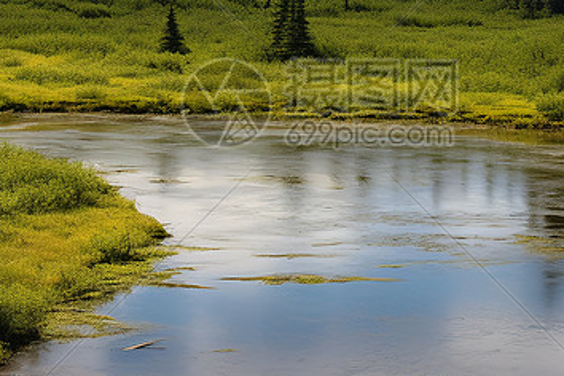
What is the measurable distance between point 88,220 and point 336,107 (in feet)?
133

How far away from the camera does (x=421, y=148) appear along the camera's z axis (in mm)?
58078

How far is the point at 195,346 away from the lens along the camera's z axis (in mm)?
23601

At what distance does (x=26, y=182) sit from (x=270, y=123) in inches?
1335

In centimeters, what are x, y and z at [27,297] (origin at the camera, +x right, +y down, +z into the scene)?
(-523, 223, 2508)

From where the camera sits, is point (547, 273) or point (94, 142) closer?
point (547, 273)

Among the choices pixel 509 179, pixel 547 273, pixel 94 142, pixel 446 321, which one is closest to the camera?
pixel 446 321

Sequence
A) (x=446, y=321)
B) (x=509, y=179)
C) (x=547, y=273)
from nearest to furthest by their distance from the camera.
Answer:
(x=446, y=321), (x=547, y=273), (x=509, y=179)

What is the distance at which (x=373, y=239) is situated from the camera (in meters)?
35.6

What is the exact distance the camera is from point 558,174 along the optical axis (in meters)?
48.6

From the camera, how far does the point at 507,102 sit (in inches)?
2888

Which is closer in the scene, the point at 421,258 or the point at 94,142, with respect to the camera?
the point at 421,258

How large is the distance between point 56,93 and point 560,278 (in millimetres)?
53002

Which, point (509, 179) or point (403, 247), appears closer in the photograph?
point (403, 247)

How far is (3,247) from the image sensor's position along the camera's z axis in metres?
29.5

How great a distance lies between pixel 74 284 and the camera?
28.0 meters

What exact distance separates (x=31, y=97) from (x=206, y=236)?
4333 centimetres

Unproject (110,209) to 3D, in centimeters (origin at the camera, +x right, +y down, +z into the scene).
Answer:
(-519, 63, 3662)

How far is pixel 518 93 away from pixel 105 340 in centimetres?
5709

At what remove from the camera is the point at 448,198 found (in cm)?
4344

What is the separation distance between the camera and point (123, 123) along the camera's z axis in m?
69.0

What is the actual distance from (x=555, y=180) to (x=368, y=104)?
28.0 metres

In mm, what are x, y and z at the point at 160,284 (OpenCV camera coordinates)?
(-2904, 2285, 28927)
